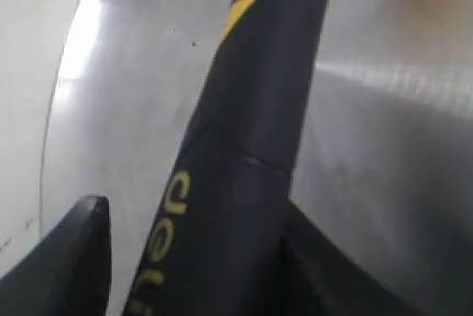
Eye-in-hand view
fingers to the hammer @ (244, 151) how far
1.5in
